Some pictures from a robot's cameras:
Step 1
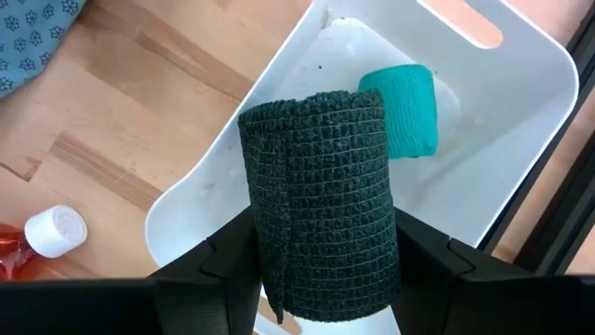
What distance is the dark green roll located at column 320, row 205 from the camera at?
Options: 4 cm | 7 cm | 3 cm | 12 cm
7 cm
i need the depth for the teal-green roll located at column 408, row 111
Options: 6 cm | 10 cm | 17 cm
17 cm
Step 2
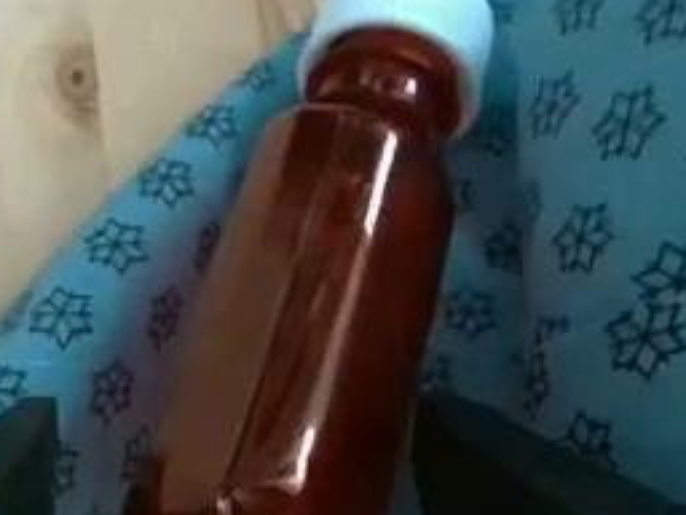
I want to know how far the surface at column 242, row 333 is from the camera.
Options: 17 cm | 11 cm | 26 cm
11 cm
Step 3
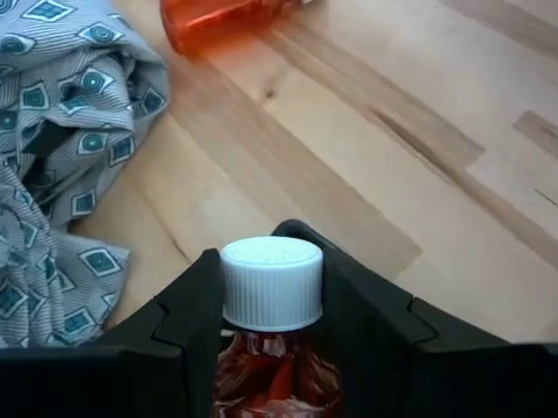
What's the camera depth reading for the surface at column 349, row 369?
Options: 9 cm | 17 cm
9 cm
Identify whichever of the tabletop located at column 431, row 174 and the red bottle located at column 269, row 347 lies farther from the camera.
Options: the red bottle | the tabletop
the tabletop
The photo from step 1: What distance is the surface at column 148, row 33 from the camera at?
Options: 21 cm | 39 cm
21 cm
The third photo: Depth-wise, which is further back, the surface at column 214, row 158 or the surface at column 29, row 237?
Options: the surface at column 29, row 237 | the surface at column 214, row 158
the surface at column 214, row 158
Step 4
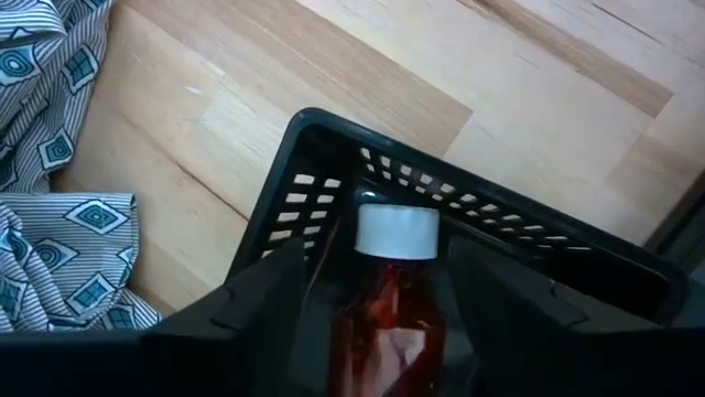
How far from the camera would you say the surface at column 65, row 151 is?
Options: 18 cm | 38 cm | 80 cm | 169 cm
18 cm
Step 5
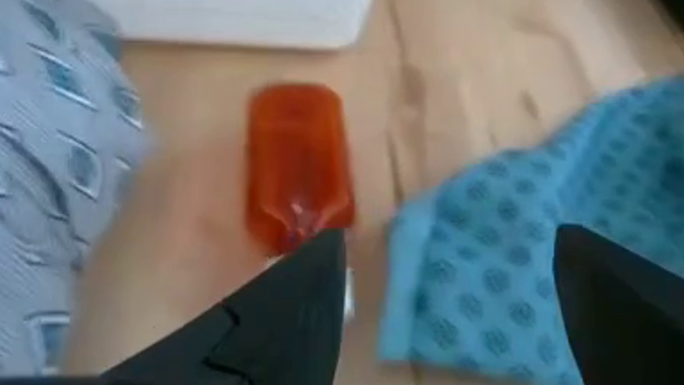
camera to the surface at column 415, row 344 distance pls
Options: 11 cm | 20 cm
20 cm
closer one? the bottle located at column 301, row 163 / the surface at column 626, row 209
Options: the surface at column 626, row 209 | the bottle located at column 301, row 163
the bottle located at column 301, row 163
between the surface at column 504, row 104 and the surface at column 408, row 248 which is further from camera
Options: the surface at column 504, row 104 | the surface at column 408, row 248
the surface at column 504, row 104
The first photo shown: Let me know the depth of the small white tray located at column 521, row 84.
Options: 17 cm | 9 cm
17 cm
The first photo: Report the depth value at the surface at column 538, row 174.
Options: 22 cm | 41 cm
22 cm
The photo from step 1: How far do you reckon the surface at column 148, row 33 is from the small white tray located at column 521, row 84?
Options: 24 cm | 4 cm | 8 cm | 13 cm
24 cm
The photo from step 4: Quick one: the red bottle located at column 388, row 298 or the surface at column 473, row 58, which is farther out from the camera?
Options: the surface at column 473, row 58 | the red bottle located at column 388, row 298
the surface at column 473, row 58
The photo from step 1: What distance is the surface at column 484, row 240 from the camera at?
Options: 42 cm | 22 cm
22 cm
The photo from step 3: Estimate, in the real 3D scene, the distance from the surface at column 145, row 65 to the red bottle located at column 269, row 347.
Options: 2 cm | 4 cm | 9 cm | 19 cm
19 cm
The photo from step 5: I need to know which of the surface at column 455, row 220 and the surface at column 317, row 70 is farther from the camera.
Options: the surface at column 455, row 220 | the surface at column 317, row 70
the surface at column 317, row 70
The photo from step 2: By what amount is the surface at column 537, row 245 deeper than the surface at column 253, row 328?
2 cm
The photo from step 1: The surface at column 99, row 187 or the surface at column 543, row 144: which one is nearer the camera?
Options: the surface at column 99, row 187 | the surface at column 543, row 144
the surface at column 543, row 144
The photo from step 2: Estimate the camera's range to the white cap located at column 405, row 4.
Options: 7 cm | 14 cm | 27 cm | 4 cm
14 cm
